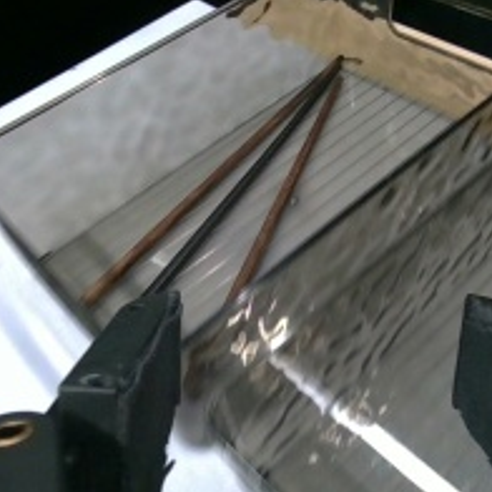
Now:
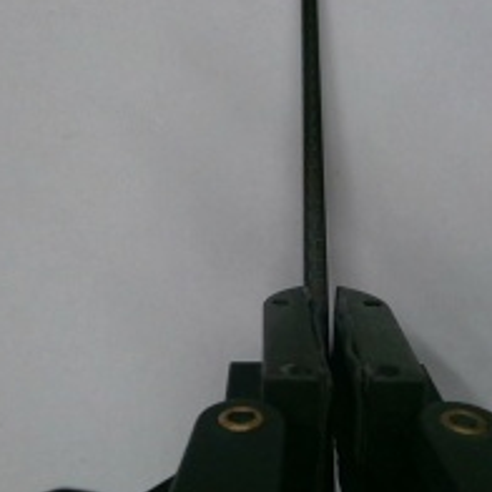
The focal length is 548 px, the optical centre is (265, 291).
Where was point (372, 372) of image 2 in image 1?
on the gripper
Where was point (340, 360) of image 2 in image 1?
on the gripper
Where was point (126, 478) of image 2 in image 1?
out of view
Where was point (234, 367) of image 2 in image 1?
on the gripper
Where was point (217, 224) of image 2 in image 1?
out of view
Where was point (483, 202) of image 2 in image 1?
out of view
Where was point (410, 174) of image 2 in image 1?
out of view
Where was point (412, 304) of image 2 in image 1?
out of view
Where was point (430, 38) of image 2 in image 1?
out of view
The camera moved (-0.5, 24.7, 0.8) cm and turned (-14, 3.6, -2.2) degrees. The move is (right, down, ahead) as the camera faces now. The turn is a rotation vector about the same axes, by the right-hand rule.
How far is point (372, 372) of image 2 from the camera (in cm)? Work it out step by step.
In image 1: it moves with the camera, so can't triangulate
Depth ≈ 7.3 cm
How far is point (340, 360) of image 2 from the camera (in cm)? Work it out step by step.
In image 1: it moves with the camera, so can't triangulate
Depth ≈ 8.7 cm
